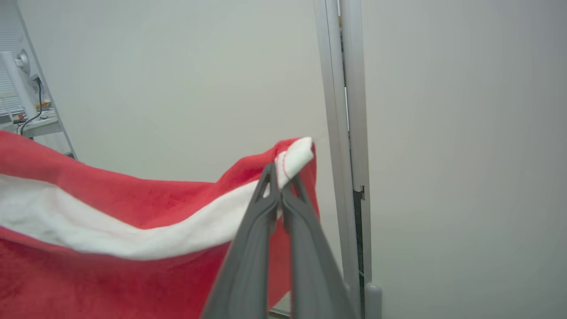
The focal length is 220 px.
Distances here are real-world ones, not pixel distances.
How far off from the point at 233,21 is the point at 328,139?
28.3 centimetres

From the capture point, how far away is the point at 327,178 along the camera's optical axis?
0.437 meters

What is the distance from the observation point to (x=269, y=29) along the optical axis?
1.249 feet

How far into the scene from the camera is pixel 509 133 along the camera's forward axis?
315 millimetres

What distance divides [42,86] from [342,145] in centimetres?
99.1

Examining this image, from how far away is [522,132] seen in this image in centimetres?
30.8

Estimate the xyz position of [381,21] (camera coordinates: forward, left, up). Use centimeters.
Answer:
(32.5, -15.3, 20.7)

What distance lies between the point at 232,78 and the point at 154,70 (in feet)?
0.692

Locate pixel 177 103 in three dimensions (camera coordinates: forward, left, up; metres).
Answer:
(0.504, 0.243, 0.127)

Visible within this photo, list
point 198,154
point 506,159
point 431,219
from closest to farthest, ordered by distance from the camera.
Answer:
point 506,159 < point 431,219 < point 198,154

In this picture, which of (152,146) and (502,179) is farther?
(152,146)

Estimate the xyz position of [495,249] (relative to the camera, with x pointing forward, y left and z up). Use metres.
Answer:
(0.374, -0.392, -0.169)

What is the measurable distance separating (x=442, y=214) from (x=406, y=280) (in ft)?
0.594

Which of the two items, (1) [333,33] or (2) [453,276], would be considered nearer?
(1) [333,33]

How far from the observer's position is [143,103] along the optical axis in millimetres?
543

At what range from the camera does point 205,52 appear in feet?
1.435

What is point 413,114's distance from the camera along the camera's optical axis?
13.85 inches

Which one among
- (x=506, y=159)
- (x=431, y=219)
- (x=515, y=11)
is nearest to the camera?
(x=515, y=11)

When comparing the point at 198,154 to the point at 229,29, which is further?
the point at 198,154

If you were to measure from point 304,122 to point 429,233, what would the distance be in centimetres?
32.3

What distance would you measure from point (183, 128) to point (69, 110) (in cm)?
47.9

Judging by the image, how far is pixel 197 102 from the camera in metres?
0.483

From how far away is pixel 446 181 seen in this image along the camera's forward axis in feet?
1.209
